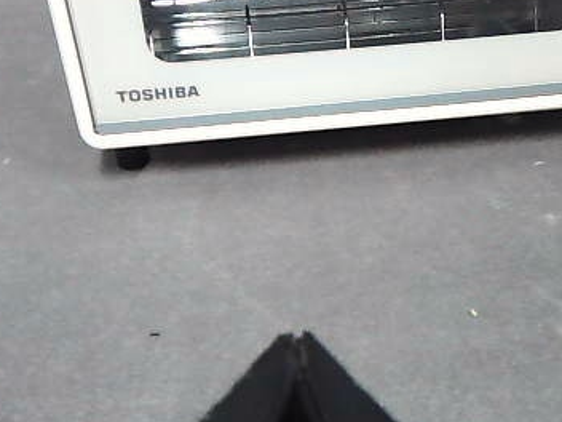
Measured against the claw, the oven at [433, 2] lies right.
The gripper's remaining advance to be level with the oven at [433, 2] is 27 cm.
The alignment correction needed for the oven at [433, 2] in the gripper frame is 7 cm to the right and 4 cm up.
